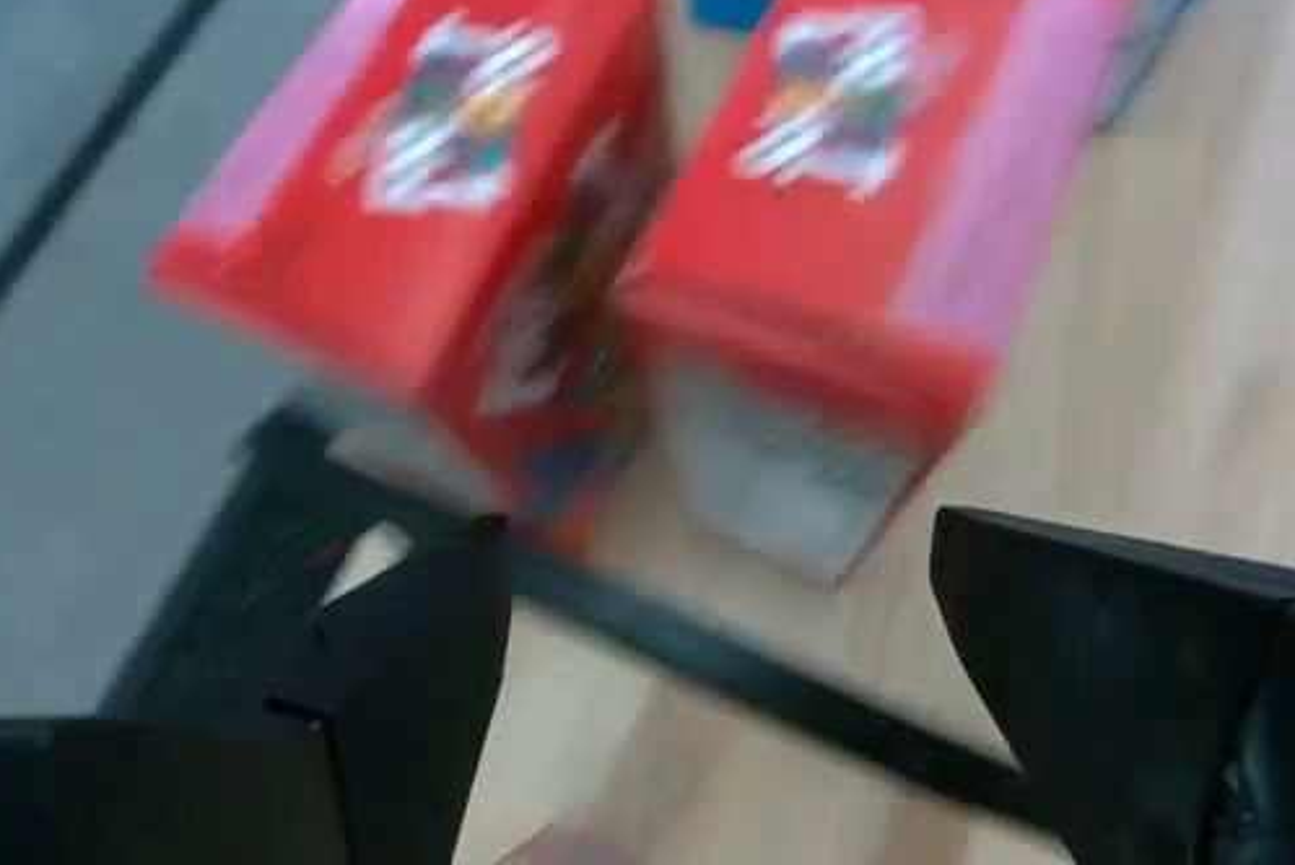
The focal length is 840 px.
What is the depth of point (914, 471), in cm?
11.3
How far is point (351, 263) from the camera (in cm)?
10.3
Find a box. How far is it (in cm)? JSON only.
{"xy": [829, 271], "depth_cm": 9.8}
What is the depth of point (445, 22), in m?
0.113
